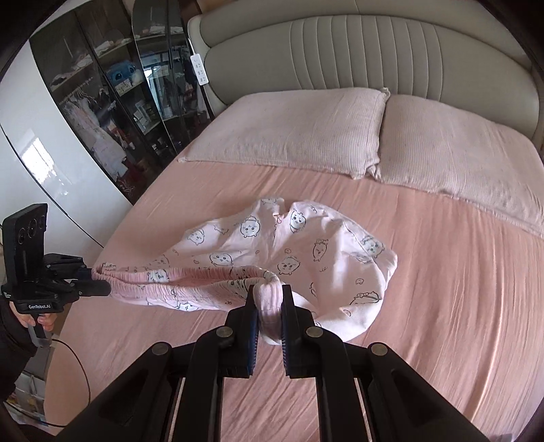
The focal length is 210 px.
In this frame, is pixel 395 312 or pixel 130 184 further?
pixel 130 184

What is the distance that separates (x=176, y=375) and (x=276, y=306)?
0.055m

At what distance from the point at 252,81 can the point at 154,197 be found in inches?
24.83

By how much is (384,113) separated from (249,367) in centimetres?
70.7

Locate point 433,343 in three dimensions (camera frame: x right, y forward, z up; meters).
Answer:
(0.241, 0.211, -0.164)

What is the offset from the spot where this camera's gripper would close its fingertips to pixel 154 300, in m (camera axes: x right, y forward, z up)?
(-0.118, 0.046, -0.028)

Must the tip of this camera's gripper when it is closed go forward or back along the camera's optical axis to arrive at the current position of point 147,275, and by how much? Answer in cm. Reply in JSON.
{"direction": "forward", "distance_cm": 4.8}

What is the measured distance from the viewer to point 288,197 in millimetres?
468

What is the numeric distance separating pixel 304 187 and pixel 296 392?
0.413 meters

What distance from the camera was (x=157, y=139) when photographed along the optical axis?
1.404 metres

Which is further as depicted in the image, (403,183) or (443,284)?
(403,183)

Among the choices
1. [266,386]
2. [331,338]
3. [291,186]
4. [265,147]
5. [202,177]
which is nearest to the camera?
[331,338]

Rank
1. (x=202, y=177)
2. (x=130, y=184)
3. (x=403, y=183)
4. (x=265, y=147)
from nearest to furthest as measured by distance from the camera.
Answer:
(x=403, y=183)
(x=265, y=147)
(x=202, y=177)
(x=130, y=184)

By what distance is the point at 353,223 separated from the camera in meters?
0.354

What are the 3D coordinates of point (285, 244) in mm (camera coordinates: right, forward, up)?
(23, 375, -18)

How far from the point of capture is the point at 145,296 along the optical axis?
0.175 metres

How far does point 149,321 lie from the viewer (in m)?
0.372

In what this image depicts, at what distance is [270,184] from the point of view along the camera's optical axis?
51.5cm

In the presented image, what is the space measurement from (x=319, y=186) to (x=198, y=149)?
495 mm

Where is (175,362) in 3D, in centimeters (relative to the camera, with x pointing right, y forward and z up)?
(-3.6, 6.1, -4.8)

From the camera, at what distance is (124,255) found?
1.738ft

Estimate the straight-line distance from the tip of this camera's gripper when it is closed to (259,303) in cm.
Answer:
3.4

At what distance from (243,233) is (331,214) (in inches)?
6.68

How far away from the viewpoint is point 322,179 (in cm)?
47.1

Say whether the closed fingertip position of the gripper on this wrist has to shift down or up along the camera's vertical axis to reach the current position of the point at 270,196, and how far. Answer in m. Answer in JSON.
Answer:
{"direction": "up", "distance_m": 0.127}

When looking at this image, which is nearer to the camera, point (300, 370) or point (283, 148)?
point (300, 370)

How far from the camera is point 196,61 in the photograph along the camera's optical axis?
2.267 ft
